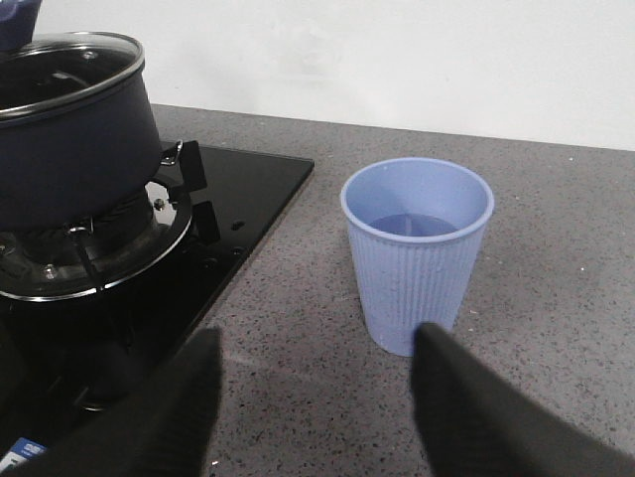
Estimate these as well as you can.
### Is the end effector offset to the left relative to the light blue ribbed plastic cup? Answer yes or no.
Yes

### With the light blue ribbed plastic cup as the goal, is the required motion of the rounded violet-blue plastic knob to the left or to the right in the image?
Right

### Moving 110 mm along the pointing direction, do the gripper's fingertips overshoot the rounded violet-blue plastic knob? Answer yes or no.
No

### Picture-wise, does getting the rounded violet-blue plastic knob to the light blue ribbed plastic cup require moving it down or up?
Down

